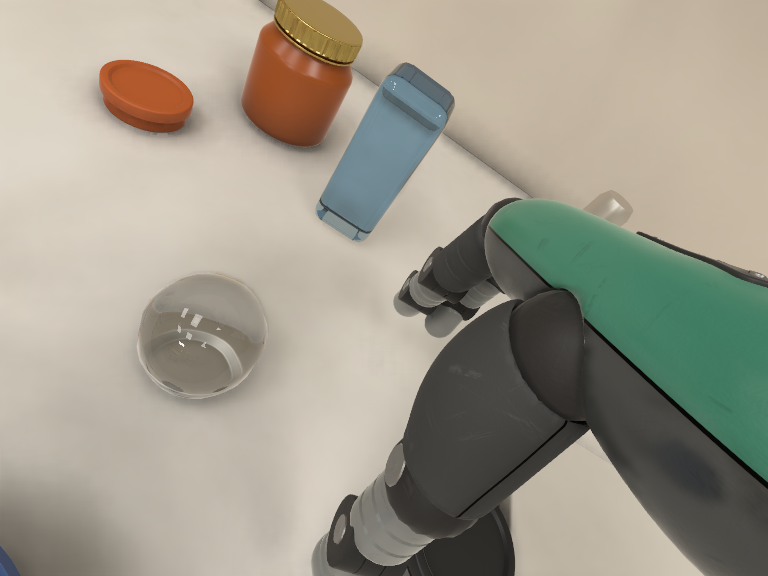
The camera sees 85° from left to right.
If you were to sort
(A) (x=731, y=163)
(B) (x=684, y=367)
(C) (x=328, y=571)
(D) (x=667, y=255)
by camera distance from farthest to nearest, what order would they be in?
(A) (x=731, y=163)
(C) (x=328, y=571)
(D) (x=667, y=255)
(B) (x=684, y=367)

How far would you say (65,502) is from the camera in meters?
0.17

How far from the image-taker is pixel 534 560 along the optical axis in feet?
0.80

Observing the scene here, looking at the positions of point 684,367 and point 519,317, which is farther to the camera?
point 519,317

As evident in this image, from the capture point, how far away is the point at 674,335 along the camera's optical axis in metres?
0.07

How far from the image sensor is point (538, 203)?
0.438ft

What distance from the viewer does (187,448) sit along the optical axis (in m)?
0.20

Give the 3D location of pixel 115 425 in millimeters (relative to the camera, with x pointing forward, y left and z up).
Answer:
(190, 122, -62)

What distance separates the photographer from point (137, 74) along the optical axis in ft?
1.02

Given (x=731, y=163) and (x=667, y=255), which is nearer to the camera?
(x=667, y=255)

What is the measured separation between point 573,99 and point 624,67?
0.193 ft

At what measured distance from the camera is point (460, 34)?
501 mm

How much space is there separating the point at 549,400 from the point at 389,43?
55.0 centimetres

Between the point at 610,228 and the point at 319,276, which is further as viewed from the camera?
the point at 319,276

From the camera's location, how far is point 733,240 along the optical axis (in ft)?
1.86

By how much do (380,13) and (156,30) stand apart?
10.18 inches

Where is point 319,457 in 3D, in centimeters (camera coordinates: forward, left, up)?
(22.8, 3.5, -9.2)

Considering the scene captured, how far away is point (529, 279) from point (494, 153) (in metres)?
0.52

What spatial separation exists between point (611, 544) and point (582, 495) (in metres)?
0.03

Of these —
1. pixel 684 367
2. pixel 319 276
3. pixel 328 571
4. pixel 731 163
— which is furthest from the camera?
pixel 731 163

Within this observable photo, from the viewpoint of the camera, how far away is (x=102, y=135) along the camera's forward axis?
28.3 cm

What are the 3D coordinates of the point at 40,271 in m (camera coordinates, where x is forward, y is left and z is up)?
(0.213, 0.175, 0.008)

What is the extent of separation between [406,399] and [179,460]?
14.0 centimetres
